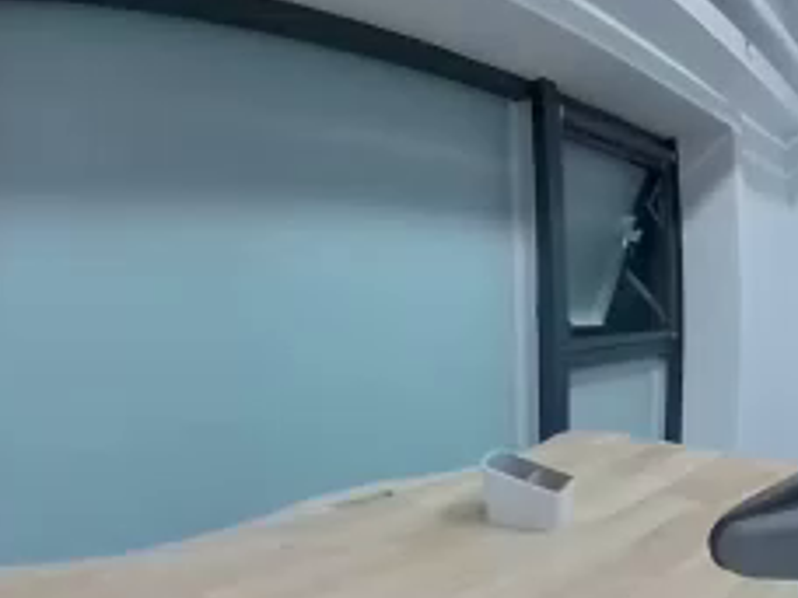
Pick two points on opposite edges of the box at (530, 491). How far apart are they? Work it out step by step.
True span ≈ 12.9 cm
Opposite edges: (481, 491), (568, 491)
Apparent span = 568 - 481 = 87 px
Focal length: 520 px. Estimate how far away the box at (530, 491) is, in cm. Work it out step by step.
Depth = focal length * true span / apparent span = 520 * 12.9 / 87 = 77.1 cm
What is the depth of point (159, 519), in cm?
111.1
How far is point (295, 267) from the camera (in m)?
1.285
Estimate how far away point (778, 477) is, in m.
0.870
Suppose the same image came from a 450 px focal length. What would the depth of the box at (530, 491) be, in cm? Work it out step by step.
Depth = focal length * true span / apparent span = 450 * 12.9 / 87 = 66.7 cm
